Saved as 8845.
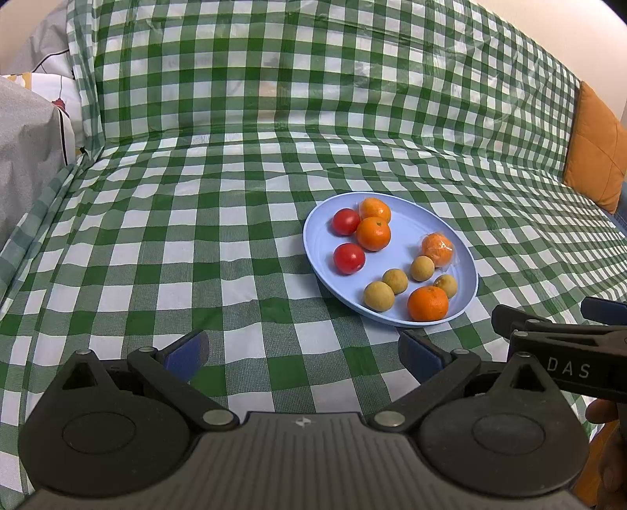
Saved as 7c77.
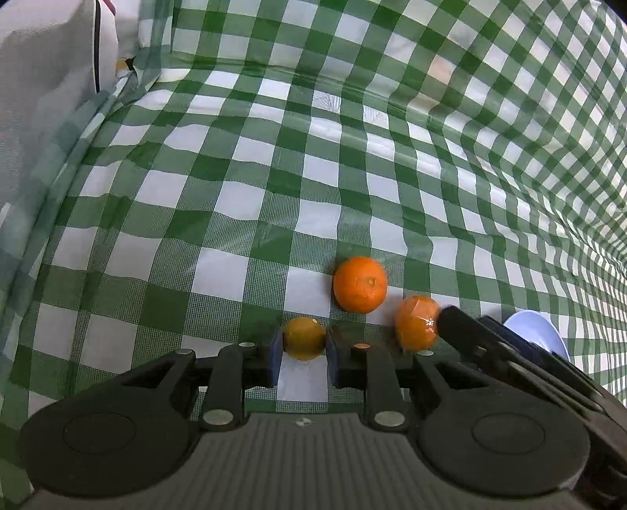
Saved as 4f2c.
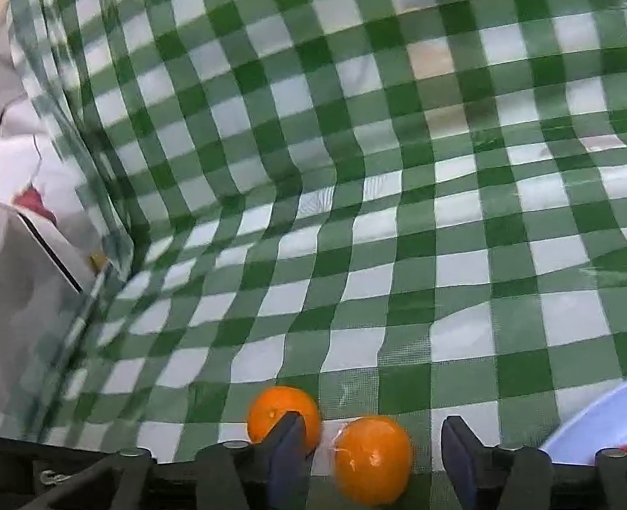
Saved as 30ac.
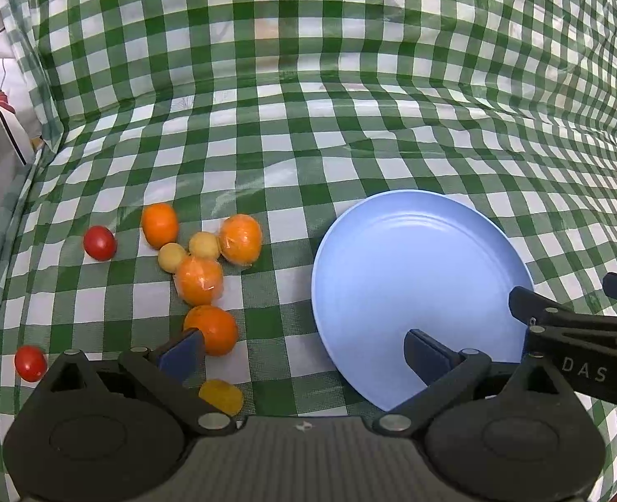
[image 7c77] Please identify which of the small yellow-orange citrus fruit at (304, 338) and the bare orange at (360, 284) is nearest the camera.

The small yellow-orange citrus fruit

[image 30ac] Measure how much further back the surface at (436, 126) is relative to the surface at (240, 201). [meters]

0.092 m

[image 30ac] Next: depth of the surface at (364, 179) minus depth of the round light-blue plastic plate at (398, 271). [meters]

0.058 m

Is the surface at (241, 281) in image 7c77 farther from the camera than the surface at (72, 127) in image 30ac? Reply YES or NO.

NO

